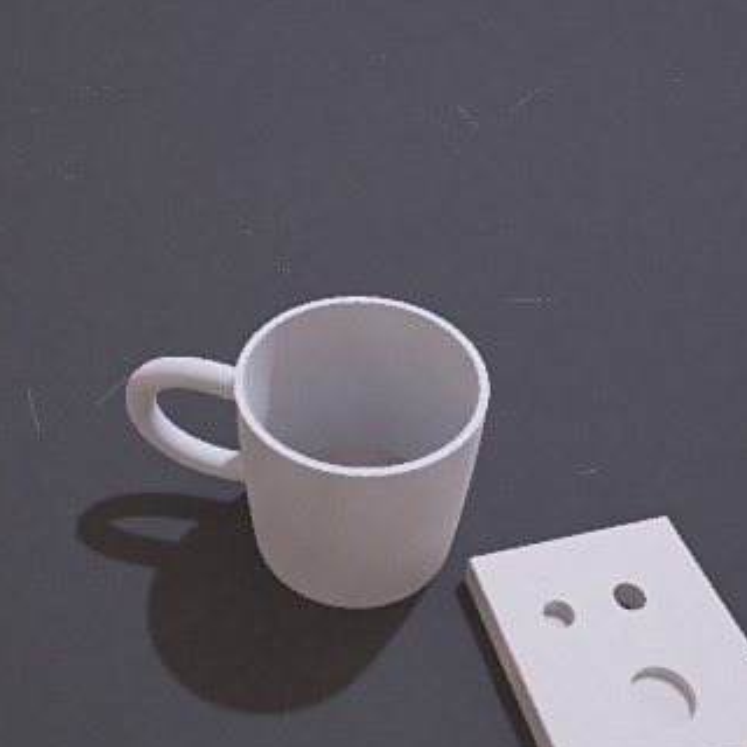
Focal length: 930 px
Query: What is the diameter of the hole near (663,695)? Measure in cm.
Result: 1.8
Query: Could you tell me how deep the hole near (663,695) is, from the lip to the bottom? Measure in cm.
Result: 0.4
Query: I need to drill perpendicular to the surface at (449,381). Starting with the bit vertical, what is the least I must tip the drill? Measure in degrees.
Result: 89
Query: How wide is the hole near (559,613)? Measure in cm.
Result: 1.0
